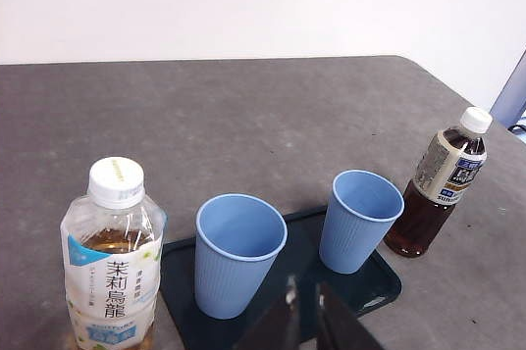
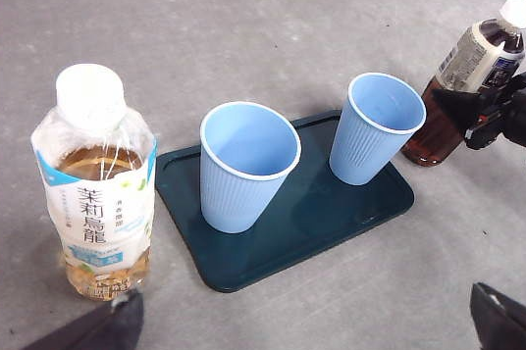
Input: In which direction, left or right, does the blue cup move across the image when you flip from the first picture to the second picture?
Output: Right
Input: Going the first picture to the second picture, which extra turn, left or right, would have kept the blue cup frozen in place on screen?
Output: Right
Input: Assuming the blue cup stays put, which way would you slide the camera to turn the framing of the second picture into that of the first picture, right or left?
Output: Right
